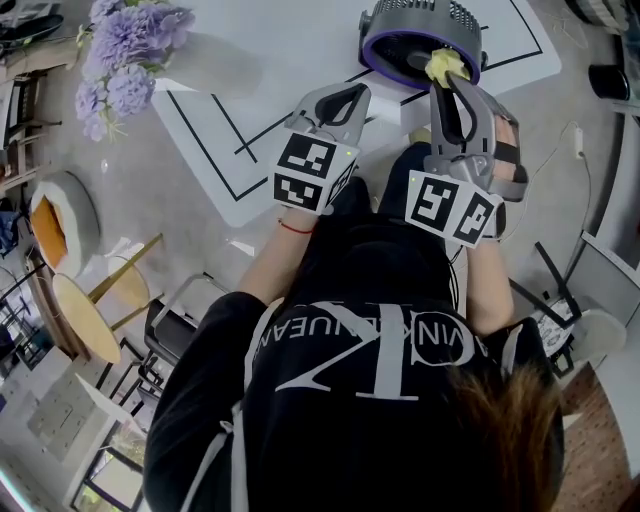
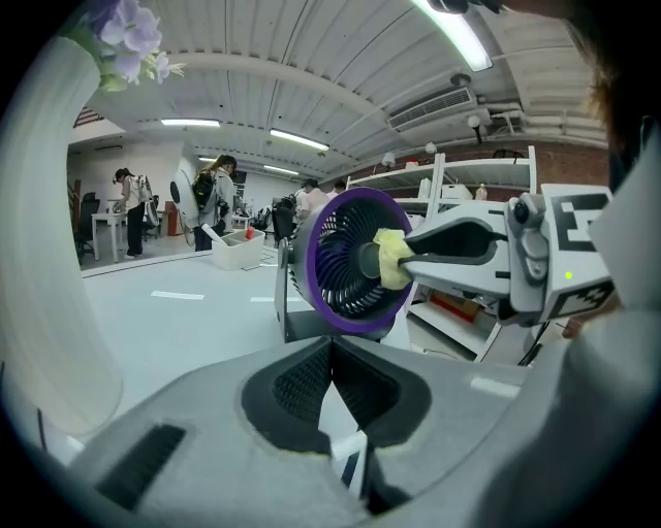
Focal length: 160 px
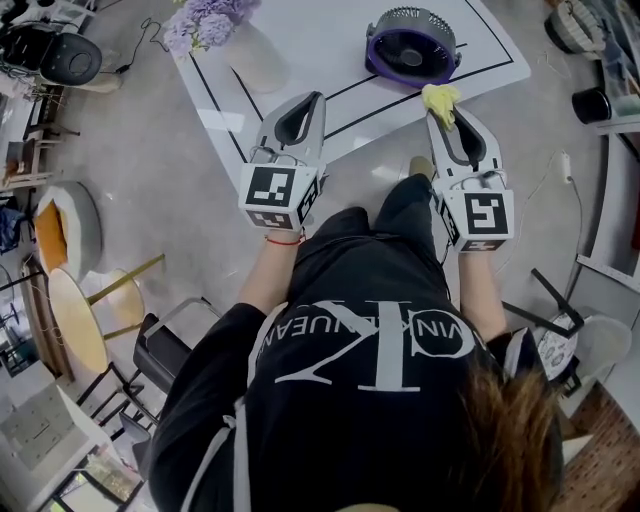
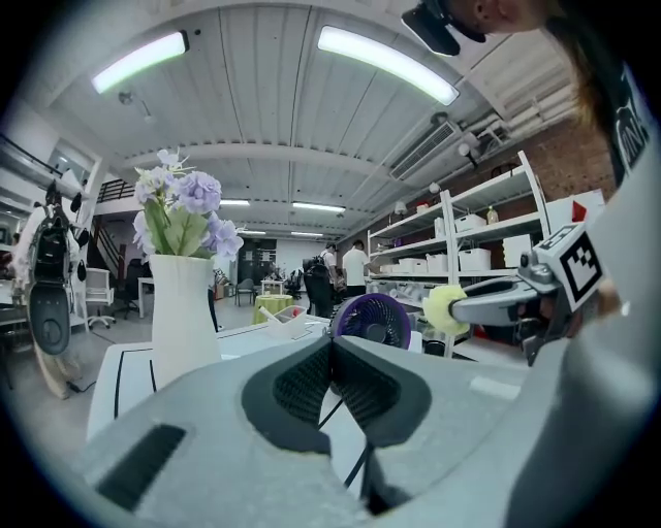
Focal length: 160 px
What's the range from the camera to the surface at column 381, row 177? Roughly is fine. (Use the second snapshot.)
about 8 ft
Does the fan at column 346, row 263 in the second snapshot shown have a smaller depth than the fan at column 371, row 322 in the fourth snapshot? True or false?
true
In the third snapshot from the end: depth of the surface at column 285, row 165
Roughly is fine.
about 15 ft
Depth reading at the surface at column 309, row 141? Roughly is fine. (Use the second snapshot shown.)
about 9 ft
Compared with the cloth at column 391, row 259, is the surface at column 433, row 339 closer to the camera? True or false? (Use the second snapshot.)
false
